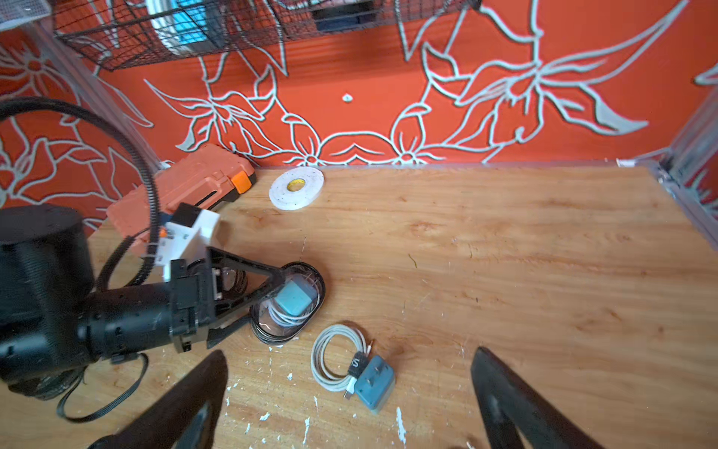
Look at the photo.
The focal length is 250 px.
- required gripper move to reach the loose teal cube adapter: 2.3 centimeters to the right, 16.5 centimeters down, 9.7 centimeters forward
